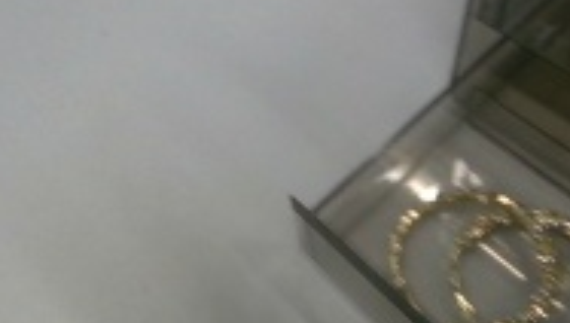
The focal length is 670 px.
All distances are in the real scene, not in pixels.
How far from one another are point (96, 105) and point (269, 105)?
6.2cm

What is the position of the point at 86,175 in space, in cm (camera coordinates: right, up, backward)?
(-6.5, -0.4, -21.5)

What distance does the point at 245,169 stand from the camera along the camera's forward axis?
213 mm

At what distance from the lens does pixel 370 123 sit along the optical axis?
219 millimetres

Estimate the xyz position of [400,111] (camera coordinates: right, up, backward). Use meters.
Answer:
(0.037, 0.017, -0.221)

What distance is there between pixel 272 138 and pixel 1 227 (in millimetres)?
91

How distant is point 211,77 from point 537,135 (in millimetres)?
107

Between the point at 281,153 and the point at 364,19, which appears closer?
the point at 281,153

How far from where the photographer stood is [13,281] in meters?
0.197

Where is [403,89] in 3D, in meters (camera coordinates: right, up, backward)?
(0.039, 0.024, -0.225)

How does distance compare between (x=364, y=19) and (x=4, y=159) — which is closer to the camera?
(x=4, y=159)

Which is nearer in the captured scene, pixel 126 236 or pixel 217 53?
pixel 126 236

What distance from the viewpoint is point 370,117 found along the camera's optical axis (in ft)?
0.721

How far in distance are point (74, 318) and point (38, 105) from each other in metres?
0.082

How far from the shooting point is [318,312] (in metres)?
0.188

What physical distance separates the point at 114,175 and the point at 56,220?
2.3cm

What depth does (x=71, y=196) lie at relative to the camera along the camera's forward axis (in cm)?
21.1

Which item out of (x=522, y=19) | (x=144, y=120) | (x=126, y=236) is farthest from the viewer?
(x=144, y=120)

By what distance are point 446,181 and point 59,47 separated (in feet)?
0.490

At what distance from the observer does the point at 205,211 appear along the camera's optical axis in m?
0.206

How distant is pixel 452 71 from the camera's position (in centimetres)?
22.7

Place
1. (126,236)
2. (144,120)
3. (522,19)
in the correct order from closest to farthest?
(522,19) < (126,236) < (144,120)

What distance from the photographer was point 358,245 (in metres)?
0.196
